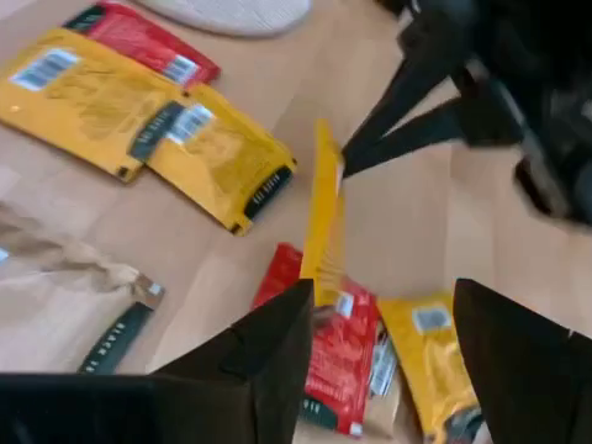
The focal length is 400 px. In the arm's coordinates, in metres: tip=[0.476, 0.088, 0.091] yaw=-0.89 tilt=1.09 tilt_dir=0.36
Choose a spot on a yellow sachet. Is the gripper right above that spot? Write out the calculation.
Yellow sachet: at (70, 93)
Where the gripper would land: (249, 381)
Error right in the picture ≈ -0.110 m
Error up in the picture ≈ 0.112 m
Picture right, in the arm's axes = (cos(yaw), sin(yaw)) = (cos(-0.89), sin(-0.89)) = (0.629, -0.777)
Picture up, in the arm's axes = (-sin(yaw), cos(yaw)) = (0.777, 0.629)
Move = error right * picture right + error up * picture up = -0.110 * (0.629, -0.777) + 0.112 * (0.777, 0.629) = (0.018, 0.156) m
Target = tip + move = (0.476, 0.088) + (0.018, 0.156) = (0.494, 0.244) m
Distance to move = sqrt(0.018^2 + 0.156^2) = 0.157 m
Lined up (within 0.02 m)? 0.157 >= 0.02, so no
